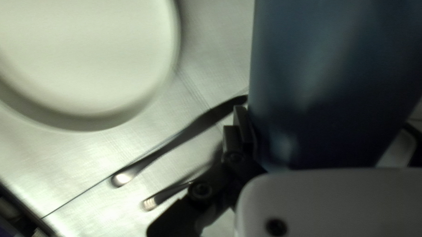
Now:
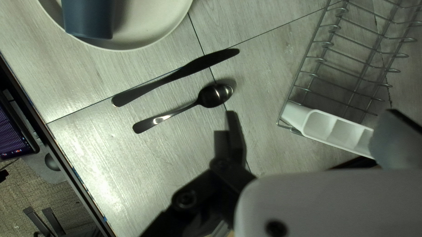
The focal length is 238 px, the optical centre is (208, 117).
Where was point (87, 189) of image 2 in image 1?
out of view
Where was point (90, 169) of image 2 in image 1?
out of view
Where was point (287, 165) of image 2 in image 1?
hidden
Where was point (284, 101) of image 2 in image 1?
hidden
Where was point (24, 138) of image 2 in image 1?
out of view
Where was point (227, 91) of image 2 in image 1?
hidden
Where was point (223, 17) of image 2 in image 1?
[221, 62]
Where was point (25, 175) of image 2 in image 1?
hidden
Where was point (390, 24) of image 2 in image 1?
out of view
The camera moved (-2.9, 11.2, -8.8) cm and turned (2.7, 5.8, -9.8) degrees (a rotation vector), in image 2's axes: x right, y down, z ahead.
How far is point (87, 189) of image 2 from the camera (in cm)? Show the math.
Same point in image 1: out of view, so can't triangulate
Estimated depth: about 45.7 cm
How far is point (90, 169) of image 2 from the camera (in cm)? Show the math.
Same point in image 1: out of view, so can't triangulate
Estimated depth: about 44.5 cm
